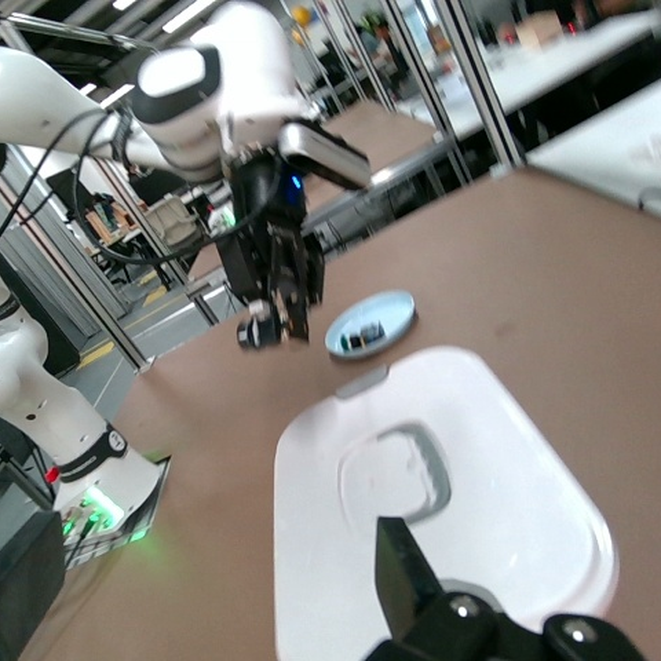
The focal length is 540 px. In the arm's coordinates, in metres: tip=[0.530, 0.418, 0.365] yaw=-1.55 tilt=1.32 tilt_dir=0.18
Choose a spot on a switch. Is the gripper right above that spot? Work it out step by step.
Switch: pixel (259, 335)
Going straight down, the gripper lands: below the image
Offset right in the image ≈ -0.043 m
Offset up in the image ≈ 0.380 m
Image right, in the arm's axes = (cos(yaw), sin(yaw)) = (cos(-1.55), sin(-1.55)) = (0.021, -1.000)
Image up, in the arm's axes = (-sin(yaw), cos(yaw)) = (1.000, 0.021)
Move = offset right × image right + offset up × image up = -0.043 × (0.021, -1.000) + 0.380 × (1.000, 0.021) = (0.379, 0.051) m
Goal = tip + move = (0.530, 0.418) + (0.379, 0.051) = (0.909, 0.469) m
Distance to move = √(0.379² + 0.051²) = 0.382 m
Lined up (within 0.02 m)? 0.382 ≥ 0.02, so no
